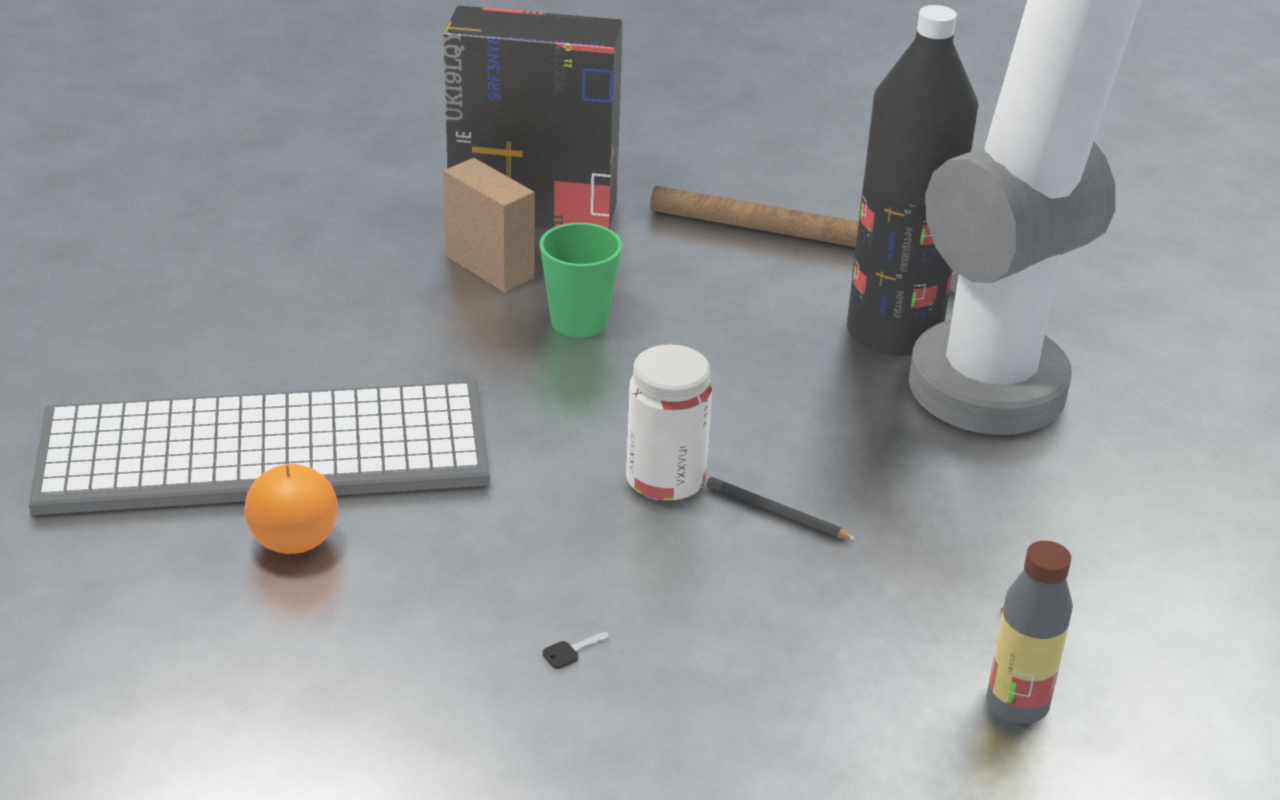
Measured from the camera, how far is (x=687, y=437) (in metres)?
1.496

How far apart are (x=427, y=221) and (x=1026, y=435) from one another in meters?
0.624

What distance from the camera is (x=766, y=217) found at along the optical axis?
73.33 inches

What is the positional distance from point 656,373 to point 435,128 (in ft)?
2.127

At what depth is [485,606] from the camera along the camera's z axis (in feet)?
4.691

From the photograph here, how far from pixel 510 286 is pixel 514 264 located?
2.3cm

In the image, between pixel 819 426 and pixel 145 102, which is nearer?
pixel 819 426

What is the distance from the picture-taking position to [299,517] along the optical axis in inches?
56.35

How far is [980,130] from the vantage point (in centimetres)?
206.5

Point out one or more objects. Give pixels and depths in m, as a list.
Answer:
- jar (669, 422): 1.484 m
- box (489, 224): 1.748 m

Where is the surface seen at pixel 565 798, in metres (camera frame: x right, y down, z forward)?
(-0.050, 0.266, 1.281)

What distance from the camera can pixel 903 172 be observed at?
1609mm

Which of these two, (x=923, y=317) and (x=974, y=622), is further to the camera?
(x=923, y=317)

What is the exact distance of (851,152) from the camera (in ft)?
6.613

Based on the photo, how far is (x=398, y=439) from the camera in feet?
5.126

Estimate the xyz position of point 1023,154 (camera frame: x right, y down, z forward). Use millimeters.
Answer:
(298, -191, 1491)

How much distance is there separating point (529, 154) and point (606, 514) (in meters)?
0.451
